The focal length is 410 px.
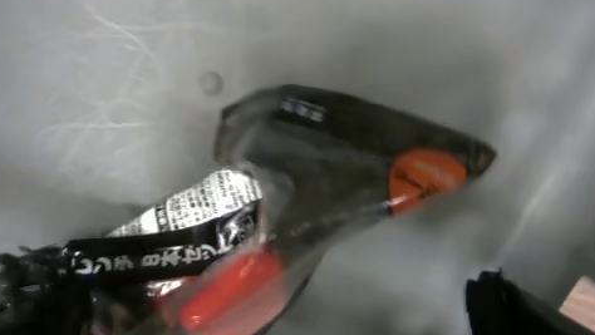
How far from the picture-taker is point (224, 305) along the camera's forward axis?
94 mm

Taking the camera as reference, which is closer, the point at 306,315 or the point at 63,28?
the point at 63,28

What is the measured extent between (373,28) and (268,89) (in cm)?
3.4

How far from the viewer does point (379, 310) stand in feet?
0.445

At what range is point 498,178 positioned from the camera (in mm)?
124

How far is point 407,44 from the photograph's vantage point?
113mm

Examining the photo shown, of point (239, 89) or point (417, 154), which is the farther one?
point (239, 89)

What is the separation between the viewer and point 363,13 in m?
0.111

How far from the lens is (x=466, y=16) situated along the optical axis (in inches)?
4.39

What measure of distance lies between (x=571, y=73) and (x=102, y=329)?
0.141 meters

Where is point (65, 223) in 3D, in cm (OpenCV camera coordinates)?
(-7.1, 1.7, 12.3)

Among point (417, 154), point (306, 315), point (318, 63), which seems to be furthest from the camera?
point (306, 315)

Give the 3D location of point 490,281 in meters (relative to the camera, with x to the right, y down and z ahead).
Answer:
(0.041, 0.024, 0.089)

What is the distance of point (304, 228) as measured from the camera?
9.3 cm

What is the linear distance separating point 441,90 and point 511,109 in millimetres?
21

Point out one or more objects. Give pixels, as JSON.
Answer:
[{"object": "clear packet", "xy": [295, 200]}]

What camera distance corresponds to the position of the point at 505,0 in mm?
110

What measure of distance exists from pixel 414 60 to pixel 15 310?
0.109 metres
